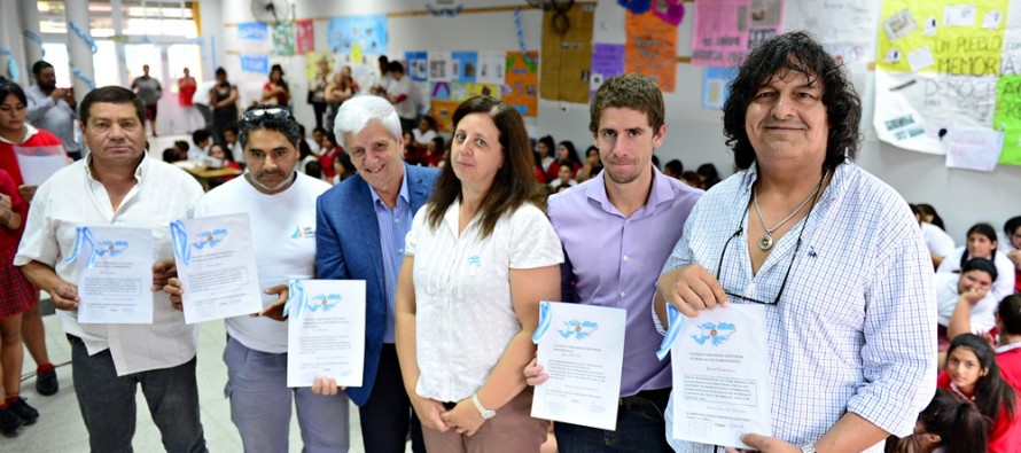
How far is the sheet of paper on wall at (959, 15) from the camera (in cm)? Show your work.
Opposite edges: (943, 15), (975, 15)
Real size ≈ 23.8 cm
Apparent size = 975 - 943 = 32 px
Focal length ≈ 640 px
Distance from the camera = focal length × real size / apparent size = 640 × 23.8 / 32 = 476.0 cm
